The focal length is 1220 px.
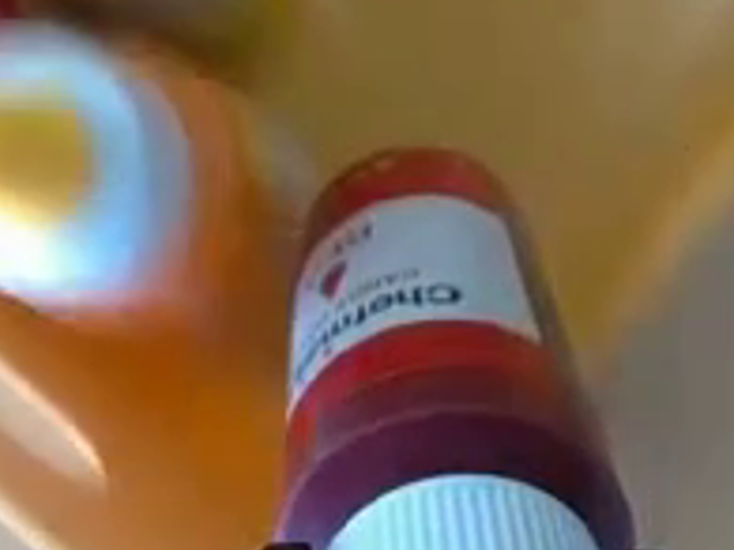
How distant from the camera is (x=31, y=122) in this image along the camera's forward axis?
0.415ft

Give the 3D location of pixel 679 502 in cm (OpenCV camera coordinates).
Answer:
(5.5, 4.1, 21.3)

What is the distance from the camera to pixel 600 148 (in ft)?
0.71

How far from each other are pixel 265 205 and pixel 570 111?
81mm

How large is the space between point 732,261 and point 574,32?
0.05 m

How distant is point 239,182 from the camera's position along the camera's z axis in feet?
0.48

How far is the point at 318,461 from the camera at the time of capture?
10.9 centimetres

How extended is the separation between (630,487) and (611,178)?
55 mm

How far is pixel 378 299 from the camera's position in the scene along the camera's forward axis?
0.412 ft

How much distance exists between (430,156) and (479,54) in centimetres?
7.5

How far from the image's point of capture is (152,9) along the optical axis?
0.606 ft

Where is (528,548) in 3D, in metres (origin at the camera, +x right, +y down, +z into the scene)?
(0.013, 0.021, 0.094)

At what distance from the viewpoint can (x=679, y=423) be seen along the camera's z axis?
0.21 m

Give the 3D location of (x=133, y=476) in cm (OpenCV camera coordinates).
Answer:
(-3.2, 2.8, 16.4)

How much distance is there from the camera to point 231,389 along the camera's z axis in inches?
6.77

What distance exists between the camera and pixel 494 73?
22.2cm
